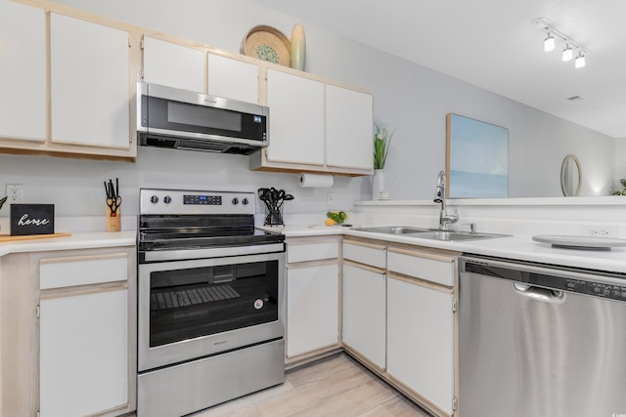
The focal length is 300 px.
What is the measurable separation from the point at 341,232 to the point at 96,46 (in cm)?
180

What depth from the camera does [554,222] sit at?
1514mm

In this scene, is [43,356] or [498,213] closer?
[43,356]

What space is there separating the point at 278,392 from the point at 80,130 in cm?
183

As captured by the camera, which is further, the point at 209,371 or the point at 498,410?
the point at 209,371

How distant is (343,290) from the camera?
84.2 inches

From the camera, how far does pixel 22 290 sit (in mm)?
1272

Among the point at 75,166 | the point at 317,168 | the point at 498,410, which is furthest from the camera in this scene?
the point at 317,168

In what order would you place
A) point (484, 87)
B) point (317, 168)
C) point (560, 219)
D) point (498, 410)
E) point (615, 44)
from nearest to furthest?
point (498, 410) < point (560, 219) < point (317, 168) < point (615, 44) < point (484, 87)

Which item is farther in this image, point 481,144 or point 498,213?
point 481,144

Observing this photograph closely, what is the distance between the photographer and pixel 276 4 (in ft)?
8.07

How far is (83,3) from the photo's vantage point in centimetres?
186

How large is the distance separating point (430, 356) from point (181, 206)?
176 cm

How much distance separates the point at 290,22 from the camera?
2600 millimetres

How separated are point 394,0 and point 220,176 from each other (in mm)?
1957

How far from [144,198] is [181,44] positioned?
99cm

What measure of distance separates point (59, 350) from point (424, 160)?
342cm

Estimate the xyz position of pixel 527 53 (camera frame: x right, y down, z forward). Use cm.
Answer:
(228, -165, 317)

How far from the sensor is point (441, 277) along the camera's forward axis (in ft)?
4.70

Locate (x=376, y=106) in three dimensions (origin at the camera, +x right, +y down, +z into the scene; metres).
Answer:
(0.65, -1.05, 3.10)

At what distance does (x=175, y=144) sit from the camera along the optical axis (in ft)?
6.43

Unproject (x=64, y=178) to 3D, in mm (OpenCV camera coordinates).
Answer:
(-1489, -181, 1789)

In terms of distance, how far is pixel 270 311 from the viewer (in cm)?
180
